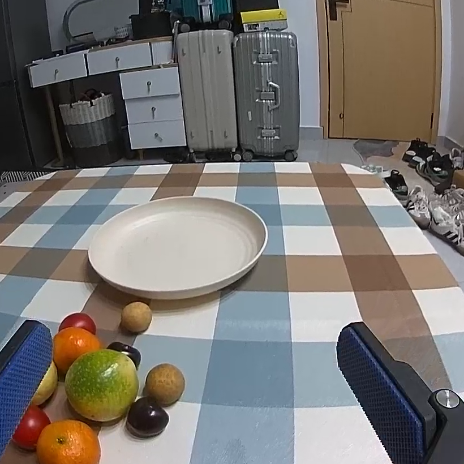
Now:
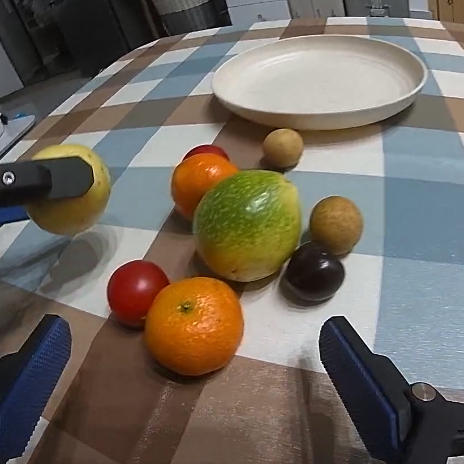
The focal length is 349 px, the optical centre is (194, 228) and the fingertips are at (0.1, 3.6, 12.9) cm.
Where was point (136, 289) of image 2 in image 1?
[27, 425]
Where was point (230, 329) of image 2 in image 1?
[89, 454]
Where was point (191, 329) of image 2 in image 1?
[65, 454]
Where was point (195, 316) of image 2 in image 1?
[67, 445]
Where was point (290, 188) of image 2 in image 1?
[127, 364]
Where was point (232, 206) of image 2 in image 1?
[88, 377]
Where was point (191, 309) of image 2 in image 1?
[64, 441]
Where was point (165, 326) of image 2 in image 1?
[49, 451]
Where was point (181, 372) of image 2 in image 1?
out of view
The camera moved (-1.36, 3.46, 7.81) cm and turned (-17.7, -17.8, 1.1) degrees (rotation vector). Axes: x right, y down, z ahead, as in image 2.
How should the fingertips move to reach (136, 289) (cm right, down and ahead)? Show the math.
Same point in image 1: (27, 425)
Lens distortion: too large to triangulate
Depth by eye ≈ 14.8 cm
Right of the camera = (x − centre x) × depth ÷ focal length = (136 − 194) × 14.8 ÷ 349 = -2.5 cm
Down from the camera = (y − centre y) × depth ÷ focal length = (289 − 228) × 14.8 ÷ 349 = 2.6 cm
From the fingertips = (right, down, depth) − fingertips = (-2.5, 2.6, 14.8) − (0.1, 3.6, 12.9) = (-2.6, -1.0, 1.9) cm
If I closed now, would that point be between the fingertips? no
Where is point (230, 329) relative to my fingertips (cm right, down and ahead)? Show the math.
Same point in image 1: (89, 454)
Lens distortion: too large to triangulate
Depth by eye ≈ 12.3 cm
Right of the camera = (x − centre x) × depth ÷ focal length = (230 − 194) × 12.3 ÷ 349 = 1.3 cm
Down from the camera = (y − centre y) × depth ÷ focal length = (329 − 228) × 12.3 ÷ 349 = 3.6 cm
From the fingertips = (right, down, depth) − fingertips = (1.3, 3.6, 12.3) − (0.1, 3.6, 12.9) = (1.2, 0.0, -0.6) cm
If I closed now, would that point be between the fingertips? yes
